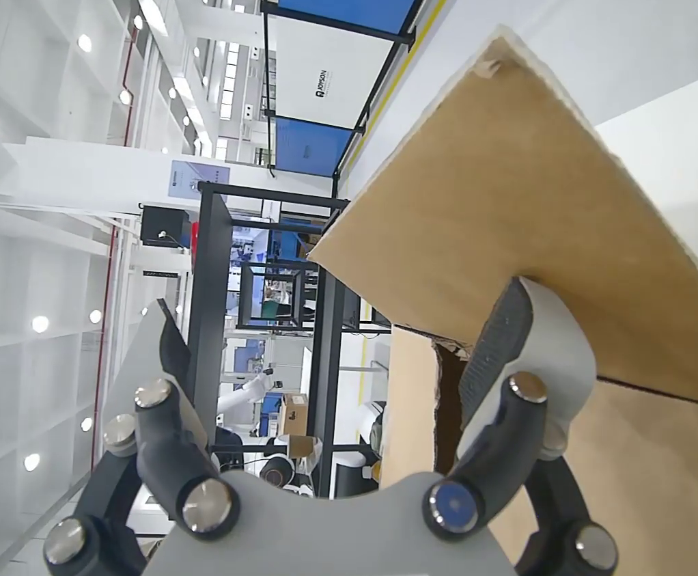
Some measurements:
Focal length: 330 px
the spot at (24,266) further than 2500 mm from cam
Yep.
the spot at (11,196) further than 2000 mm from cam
Yep.
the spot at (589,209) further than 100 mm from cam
Nope.
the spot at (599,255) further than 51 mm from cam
Yep.
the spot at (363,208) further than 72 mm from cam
Yep.
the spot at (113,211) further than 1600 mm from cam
Yep.
